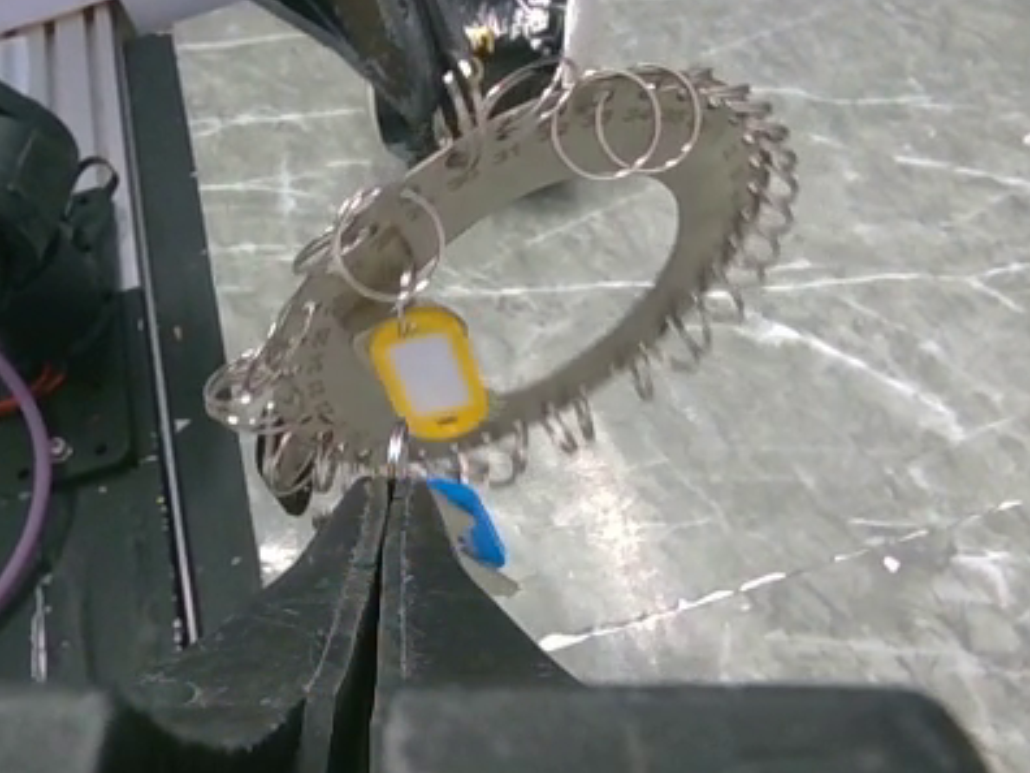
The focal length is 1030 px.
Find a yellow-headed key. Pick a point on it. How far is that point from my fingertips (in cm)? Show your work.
Where the fingertips would meet: at (388, 502), depth ~ 14.9 cm
Yellow-headed key: at (425, 381), depth ~ 22.5 cm
Forward = object depth - fingertip depth = 22.5 - 14.9 = 7.6 cm
Right of the fingertips ~ 0.5 cm
Down from the fingertips ~ -1.7 cm
Straight-line distance = sqrt(forward**2 + right**2 + down**2) = sqrt(7.6**2 + 0.5**2 + (-1.7)**2) = 7.8 cm
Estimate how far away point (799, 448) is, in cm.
44.7
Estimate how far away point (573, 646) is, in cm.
41.6
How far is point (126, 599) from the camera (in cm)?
46.1
